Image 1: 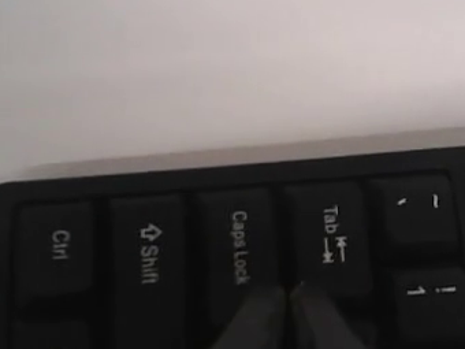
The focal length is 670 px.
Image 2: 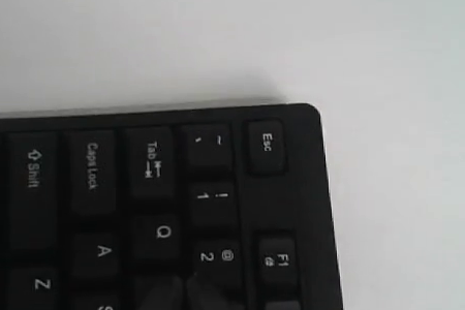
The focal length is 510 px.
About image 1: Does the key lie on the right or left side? right
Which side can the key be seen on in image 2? left
